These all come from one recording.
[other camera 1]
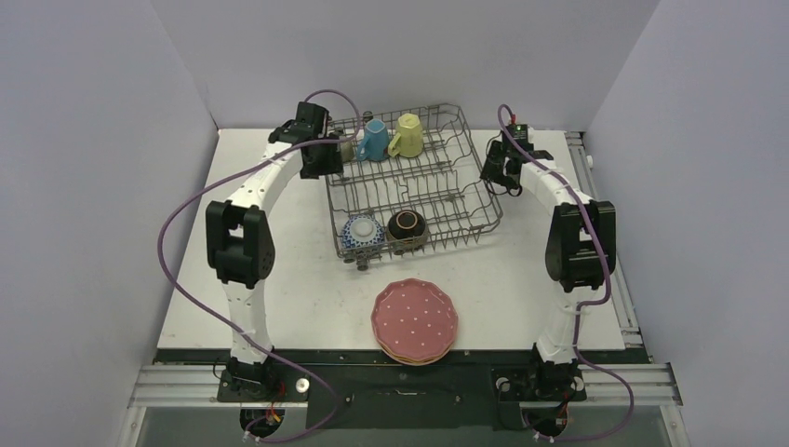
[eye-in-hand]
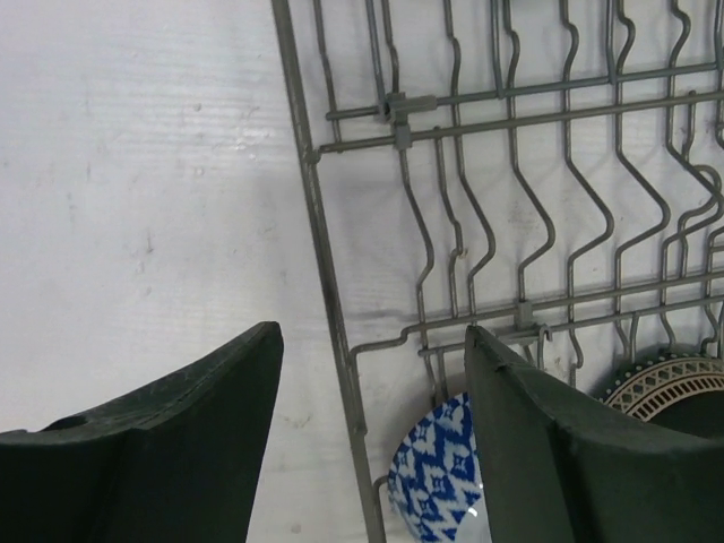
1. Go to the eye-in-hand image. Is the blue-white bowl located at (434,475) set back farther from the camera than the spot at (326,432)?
Nope.
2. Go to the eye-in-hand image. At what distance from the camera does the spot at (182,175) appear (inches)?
Approx. 9.5 inches.
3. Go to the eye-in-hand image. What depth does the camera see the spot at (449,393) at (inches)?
Approx. 11.2 inches.
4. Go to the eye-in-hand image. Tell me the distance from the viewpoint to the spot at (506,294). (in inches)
Approx. 10.6 inches.
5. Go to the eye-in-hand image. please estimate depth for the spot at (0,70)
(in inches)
Approx. 8.8 inches.
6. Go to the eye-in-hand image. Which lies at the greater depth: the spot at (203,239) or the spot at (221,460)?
The spot at (203,239).
